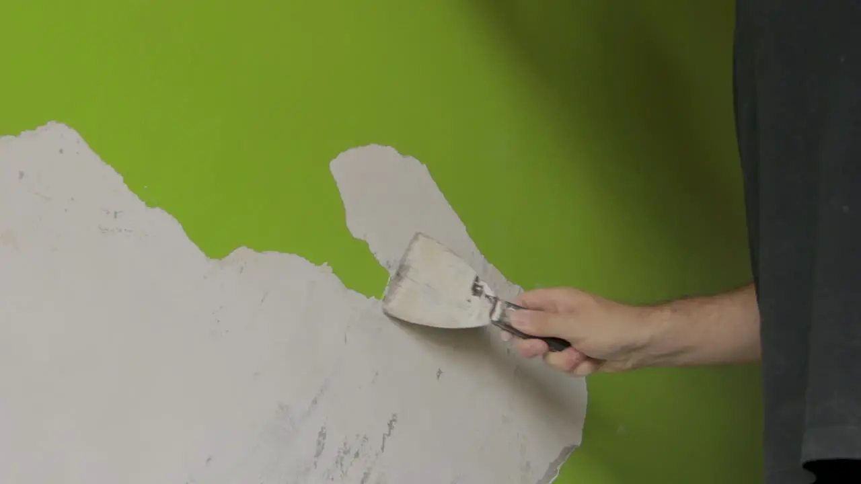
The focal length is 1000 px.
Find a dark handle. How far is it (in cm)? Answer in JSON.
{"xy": [522, 335], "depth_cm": 95.4}
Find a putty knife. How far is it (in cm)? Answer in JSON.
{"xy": [448, 293], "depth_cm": 93.5}
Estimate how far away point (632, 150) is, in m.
1.249
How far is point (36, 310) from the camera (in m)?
0.737
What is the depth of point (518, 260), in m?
1.066
